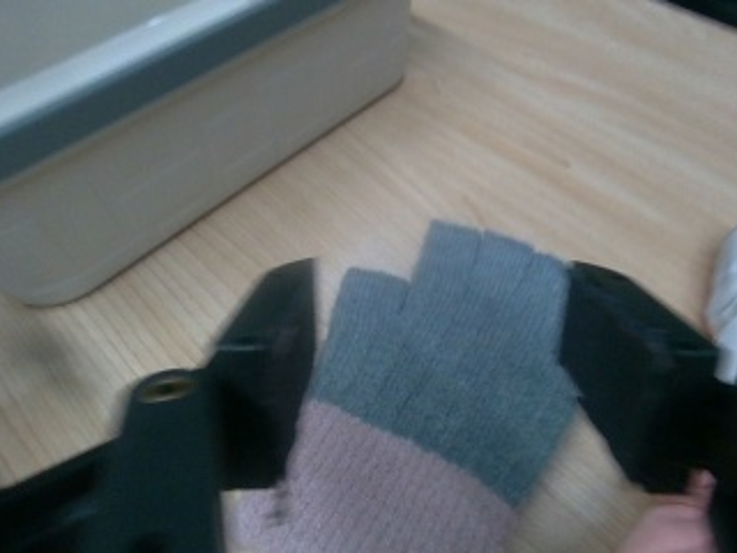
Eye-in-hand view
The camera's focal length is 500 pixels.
Please report the distance between the lens and the point at (678,84).
Answer: ~299 millimeters
How far is the grey knit glove at (445,335) from me, looking through this camera?
Answer: ~198 millimeters
Distance to the point at (42,26) exceeds distance to the point at (385,404) by how much?
Answer: ~125 millimeters
So how far is the grey knit glove at (445,335) from the point at (475,206)?
Answer: ~81 millimeters
